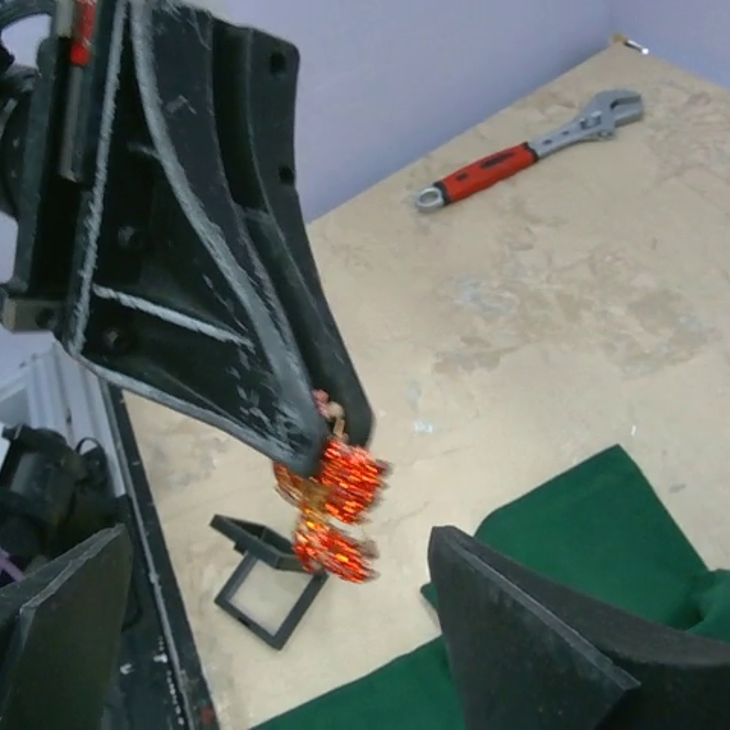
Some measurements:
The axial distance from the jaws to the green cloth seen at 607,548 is 17 cm.
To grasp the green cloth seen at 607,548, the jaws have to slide right.
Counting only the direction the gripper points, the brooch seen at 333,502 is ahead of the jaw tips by 1 cm.
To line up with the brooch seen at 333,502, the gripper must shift right.
